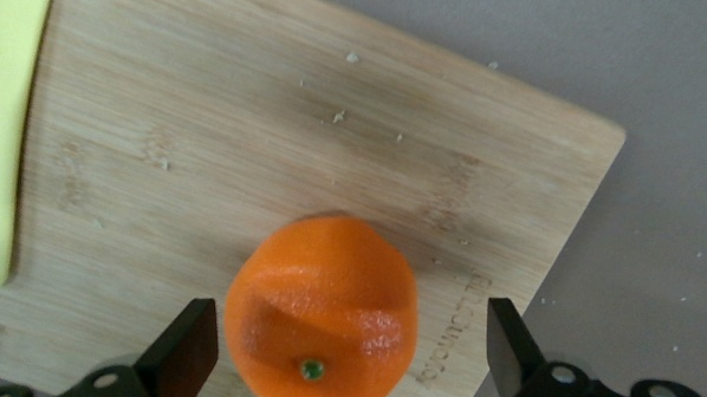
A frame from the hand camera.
The side offset from the fingertips to the orange works out to 1.0 cm left.
The axial distance from the jaws to the cutting board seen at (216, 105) is 2.9 cm.
The sideways and vertical offset from the gripper's axis to the cutting board is 5.7 cm left and 7.2 cm up.
The orange appears at a camera distance of 15.1 cm.
